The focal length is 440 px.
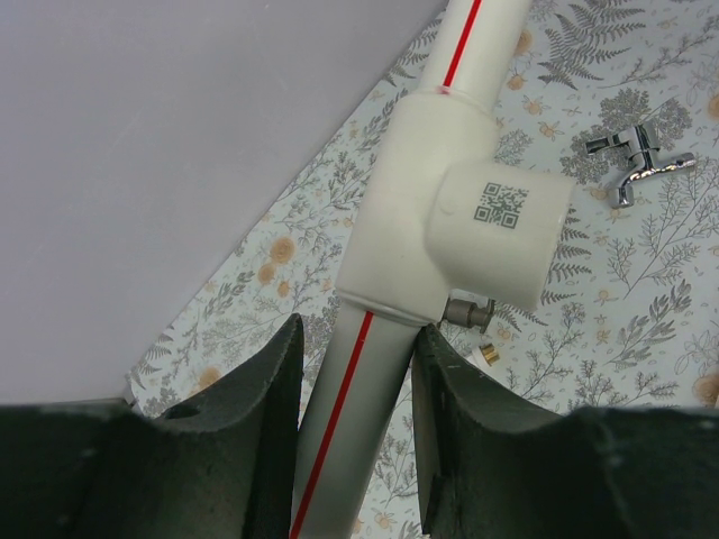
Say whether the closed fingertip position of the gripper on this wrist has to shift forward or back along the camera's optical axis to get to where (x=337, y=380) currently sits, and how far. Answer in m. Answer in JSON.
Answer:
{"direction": "back", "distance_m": 0.023}

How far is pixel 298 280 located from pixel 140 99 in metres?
0.283

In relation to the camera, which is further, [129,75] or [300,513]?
[129,75]

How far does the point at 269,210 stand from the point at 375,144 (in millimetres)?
185

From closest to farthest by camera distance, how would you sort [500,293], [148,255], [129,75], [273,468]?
[273,468], [500,293], [129,75], [148,255]

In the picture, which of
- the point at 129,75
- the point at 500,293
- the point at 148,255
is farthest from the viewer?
the point at 148,255

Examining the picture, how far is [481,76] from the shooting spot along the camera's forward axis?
0.127m

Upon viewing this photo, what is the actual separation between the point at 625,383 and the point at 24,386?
0.722 metres

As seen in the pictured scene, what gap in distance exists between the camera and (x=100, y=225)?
499 millimetres

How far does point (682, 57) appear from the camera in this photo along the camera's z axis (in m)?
0.466

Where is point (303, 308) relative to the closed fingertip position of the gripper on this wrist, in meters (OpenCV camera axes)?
(-0.082, 0.031, 0.444)

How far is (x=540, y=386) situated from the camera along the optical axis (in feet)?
1.497

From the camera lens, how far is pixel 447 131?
0.394 feet

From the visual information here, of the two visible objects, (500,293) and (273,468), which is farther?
(500,293)

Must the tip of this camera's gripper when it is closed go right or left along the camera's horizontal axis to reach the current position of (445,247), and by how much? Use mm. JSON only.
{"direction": "right", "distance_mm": 23}

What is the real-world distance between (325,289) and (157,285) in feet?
0.793

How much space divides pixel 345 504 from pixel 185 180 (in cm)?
49.2

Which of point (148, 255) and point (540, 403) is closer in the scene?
point (540, 403)

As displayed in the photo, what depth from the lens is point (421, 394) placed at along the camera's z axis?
112mm

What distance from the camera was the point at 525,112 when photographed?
1.718 feet

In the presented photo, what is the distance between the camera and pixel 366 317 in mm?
124

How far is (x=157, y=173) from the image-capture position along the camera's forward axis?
504 mm

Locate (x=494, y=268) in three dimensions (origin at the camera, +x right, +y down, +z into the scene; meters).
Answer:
(0.032, 0.000, 0.109)

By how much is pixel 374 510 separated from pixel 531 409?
1.603 feet

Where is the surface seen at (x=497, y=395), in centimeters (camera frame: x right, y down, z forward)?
(2.5, 2.4, 8.6)

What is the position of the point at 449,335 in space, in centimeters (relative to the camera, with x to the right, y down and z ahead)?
(9.6, 7.4, 50.4)

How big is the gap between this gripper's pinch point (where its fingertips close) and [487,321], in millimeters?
351
